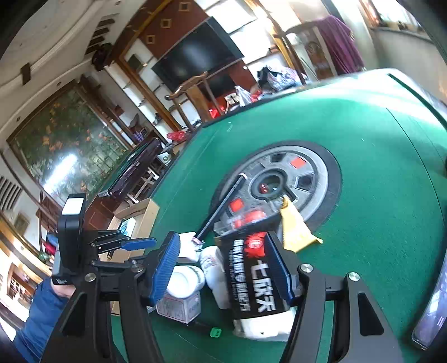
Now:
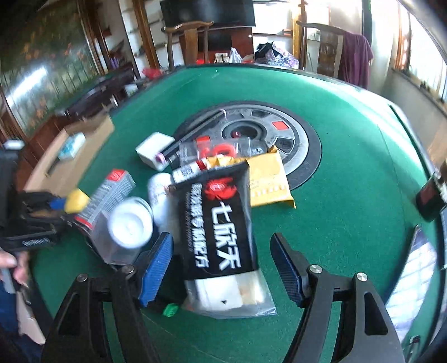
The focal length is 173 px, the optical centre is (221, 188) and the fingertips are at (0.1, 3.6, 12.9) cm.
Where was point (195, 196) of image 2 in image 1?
[237, 254]
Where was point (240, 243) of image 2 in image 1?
[274, 292]
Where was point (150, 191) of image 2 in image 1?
[201, 264]
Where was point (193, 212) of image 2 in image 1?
[236, 269]
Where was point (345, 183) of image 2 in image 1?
[369, 196]
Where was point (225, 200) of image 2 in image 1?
[261, 258]
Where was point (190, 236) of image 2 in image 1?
[235, 289]
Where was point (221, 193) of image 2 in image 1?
[258, 250]
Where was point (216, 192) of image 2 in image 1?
[254, 249]
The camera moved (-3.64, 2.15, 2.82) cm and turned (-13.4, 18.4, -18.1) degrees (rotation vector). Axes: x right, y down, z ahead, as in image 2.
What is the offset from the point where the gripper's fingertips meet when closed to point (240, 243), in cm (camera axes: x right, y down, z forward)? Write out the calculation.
In image 1: (274, 292)
Lens distortion: large, but it has little effect on this depth
Corrected for the turn = (274, 292) rotated by (13.4, -18.4, 18.1) degrees = (191, 244)
Disparity in x = 191 - 240 = -49 px
Pixels from centre = 191 - 221 = -30 px
Depth = (focal length × move right - pixels from centre × move ahead) / disparity = (173 × (-3.64) - (-30) × 2.82) / (-49) = (-629.72 - (-84.6)) / (-49) = -545.12 / (-49) = 11.1 cm
Right of the camera = (x - centre x) × depth / focal length = (240 - 221) × 11.1 / 173 = 1.2 cm
Down from the camera = (y - centre y) × depth / focal length = (243 - 188) × 11.1 / 173 = 3.5 cm
Offset = (right, down, depth) - fingertips = (1.2, 3.5, 11.1) - (0.1, 3.6, 12.9) = (1.1, -0.1, -1.8) cm
Between the fingers? yes
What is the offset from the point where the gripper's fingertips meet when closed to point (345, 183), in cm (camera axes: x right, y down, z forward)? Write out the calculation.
In image 1: (369, 196)
Lens distortion: too large to triangulate
Estimated depth ≈ 17.4 cm
Right of the camera ≈ 15.4 cm
Down from the camera ≈ -0.7 cm
Offset = (right, down, depth) - fingertips = (15.4, -0.7, 17.4) - (0.1, 3.6, 12.9) = (15.3, -4.3, 4.5) cm
Between the fingers? no
